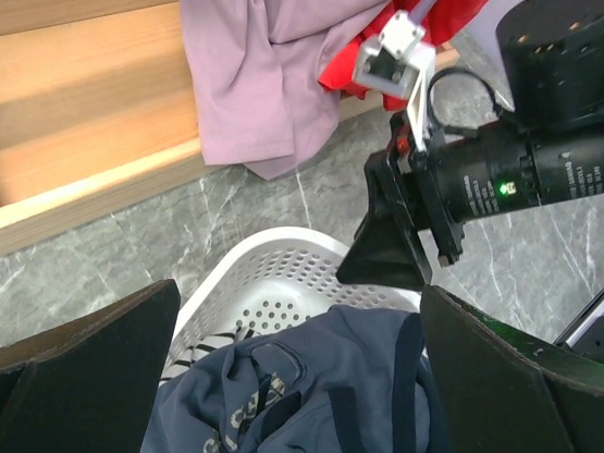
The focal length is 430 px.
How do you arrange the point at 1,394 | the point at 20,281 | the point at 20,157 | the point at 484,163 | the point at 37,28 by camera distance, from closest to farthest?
the point at 1,394 → the point at 484,163 → the point at 20,281 → the point at 20,157 → the point at 37,28

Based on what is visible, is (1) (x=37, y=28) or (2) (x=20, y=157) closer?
(2) (x=20, y=157)

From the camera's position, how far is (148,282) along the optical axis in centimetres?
39.9

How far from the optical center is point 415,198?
277mm

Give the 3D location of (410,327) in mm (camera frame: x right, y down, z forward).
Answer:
(81, 74, 310)

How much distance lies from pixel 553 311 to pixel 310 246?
0.351 m

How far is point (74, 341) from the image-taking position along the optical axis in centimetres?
9.0

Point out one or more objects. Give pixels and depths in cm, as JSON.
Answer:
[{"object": "navy garment", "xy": [328, 402], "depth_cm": 26.1}]

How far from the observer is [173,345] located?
31.6 centimetres

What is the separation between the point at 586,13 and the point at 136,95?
413mm

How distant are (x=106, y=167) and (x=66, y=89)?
9.7 centimetres

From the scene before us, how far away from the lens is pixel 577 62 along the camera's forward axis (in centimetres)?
19.3

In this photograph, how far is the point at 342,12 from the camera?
15.37 inches

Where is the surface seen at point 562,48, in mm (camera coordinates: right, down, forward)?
(118, -81, 190)

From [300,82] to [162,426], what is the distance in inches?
13.50

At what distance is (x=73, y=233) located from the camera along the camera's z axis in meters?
0.397

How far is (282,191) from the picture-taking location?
47.4 centimetres

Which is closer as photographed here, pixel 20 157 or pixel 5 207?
pixel 5 207
